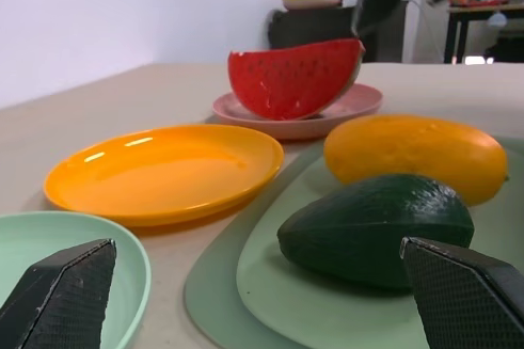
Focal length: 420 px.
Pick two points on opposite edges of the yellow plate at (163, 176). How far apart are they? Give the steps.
Actual size ≈ 18.4 cm
Endpoints: (46, 195), (282, 157)
Apparent size = √((282 − 46)² + (195 − 157)²) = 239 px
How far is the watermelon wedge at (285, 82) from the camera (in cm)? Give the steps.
Actual size ≈ 13.9 cm
Endpoints: (232, 89), (356, 74)
Apparent size = √((356 − 232)² + (89 − 74)²) = 125 px
Distance from the camera = focal length × actual size ÷ apparent size = 420 × 13.9 ÷ 125 = 46.7 cm
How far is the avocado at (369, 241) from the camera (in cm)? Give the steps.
Actual size ≈ 7.7 cm
Endpoints: (310, 271), (458, 197)
Apparent size = √((458 − 310)² + (271 − 197)²) = 165 px
Distance from the camera = focal length × actual size ÷ apparent size = 420 × 7.7 ÷ 165 = 19.6 cm
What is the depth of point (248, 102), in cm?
48.2
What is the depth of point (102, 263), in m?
0.095
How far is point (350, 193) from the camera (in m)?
0.204
